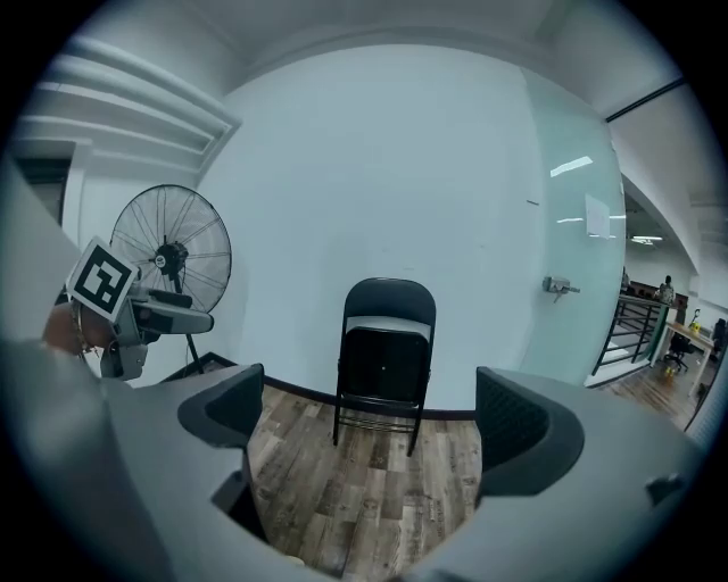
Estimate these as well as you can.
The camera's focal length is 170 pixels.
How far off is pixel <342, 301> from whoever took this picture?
91 cm.
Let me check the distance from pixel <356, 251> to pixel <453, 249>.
47 cm.
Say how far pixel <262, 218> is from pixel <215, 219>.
27 cm.
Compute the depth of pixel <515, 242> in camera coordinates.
69 cm.
